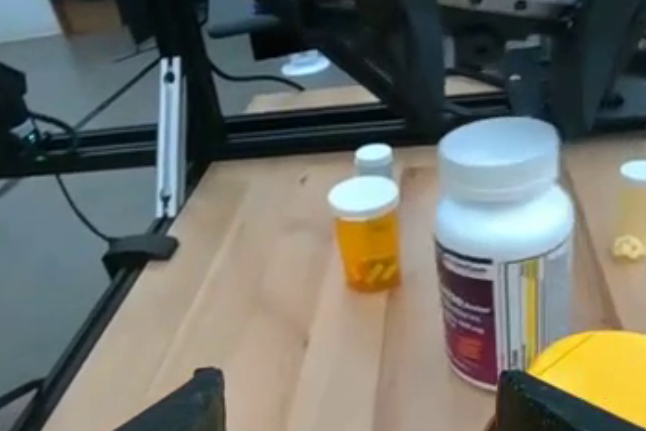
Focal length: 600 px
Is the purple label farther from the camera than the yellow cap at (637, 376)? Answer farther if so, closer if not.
farther
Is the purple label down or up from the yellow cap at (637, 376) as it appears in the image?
up
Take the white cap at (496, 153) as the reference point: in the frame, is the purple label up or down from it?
down
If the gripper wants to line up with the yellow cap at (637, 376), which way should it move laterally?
right
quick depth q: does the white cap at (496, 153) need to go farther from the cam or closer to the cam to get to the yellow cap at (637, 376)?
closer
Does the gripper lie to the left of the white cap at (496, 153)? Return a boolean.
true
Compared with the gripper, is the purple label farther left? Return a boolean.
false
